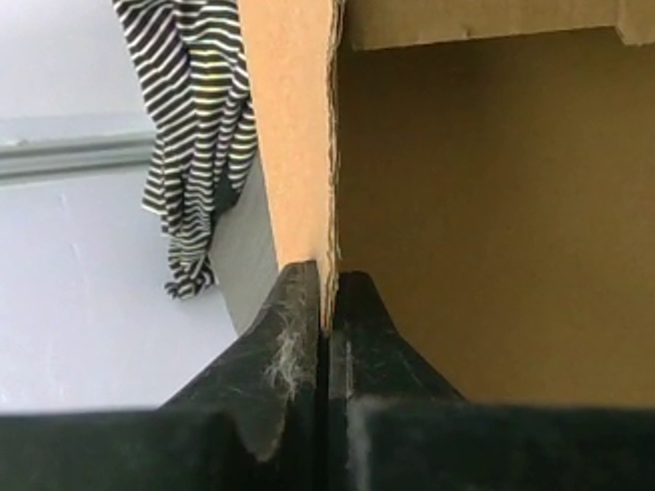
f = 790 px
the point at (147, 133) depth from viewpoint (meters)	0.830
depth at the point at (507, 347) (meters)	0.196
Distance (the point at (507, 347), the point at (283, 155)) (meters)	0.081
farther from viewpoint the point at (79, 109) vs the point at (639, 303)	point at (79, 109)
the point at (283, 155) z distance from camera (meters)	0.151
